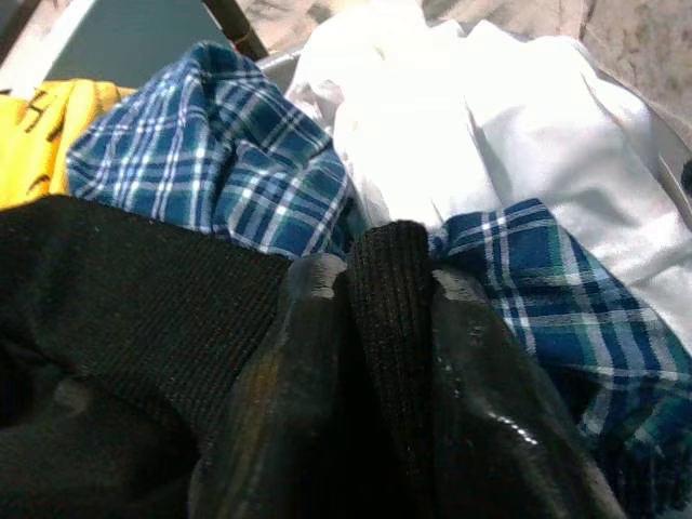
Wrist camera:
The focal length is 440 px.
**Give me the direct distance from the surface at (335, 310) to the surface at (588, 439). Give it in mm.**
They're about 60 mm apart.

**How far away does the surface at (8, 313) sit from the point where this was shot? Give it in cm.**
Maybe 11.8 cm.

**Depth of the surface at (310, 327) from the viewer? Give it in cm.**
Maybe 6.6 cm.

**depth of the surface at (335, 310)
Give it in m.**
It's roughly 0.072 m from the lens.

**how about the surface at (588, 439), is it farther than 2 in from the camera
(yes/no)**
yes

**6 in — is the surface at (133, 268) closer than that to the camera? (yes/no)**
yes

